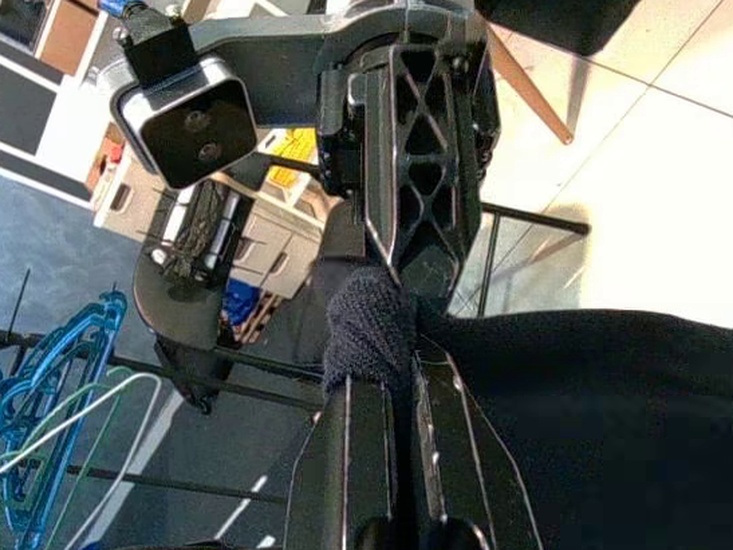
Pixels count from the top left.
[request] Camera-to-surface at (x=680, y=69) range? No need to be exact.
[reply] 1.03 m
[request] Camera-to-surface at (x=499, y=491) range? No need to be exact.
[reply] 0.07 m
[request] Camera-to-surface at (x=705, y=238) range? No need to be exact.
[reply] 0.92 m
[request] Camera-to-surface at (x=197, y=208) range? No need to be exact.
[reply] 1.01 m
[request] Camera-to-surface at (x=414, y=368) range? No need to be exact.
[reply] 0.09 m
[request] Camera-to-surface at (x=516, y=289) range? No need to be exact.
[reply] 1.14 m
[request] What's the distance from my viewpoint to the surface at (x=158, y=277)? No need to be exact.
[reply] 1.00 m
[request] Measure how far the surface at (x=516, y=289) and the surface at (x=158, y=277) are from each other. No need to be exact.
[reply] 0.72 m
